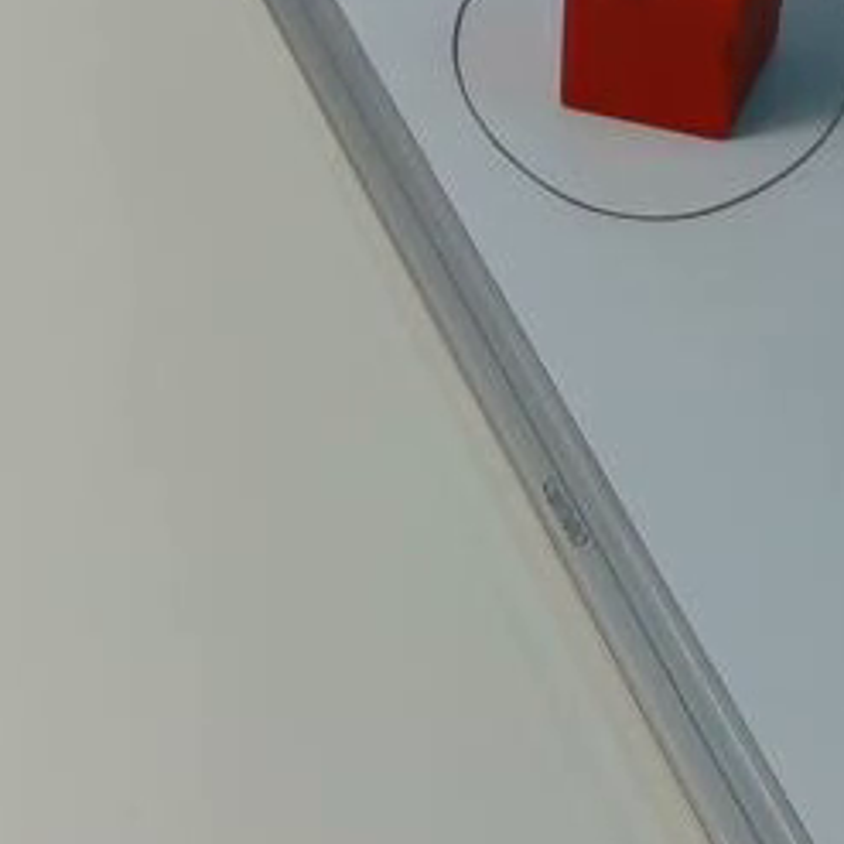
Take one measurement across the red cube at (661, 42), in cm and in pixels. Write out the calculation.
Physical size: about 5.6 cm
Edges: (563, 26), (762, 60)
Apparent size = sqrt((762 - 563)^2 + (60 - 26)^2) = 202 px
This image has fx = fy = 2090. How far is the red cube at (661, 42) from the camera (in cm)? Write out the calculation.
Depth = focal length * physical size / apparent size = 2090 * 5.6 / 202 = 57.9 cm
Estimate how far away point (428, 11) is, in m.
0.644
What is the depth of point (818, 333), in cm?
54.5
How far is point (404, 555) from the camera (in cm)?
50.6
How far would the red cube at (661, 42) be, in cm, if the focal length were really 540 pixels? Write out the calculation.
Depth = focal length * physical size / apparent size = 540 * 5.6 / 202 = 15.0 cm
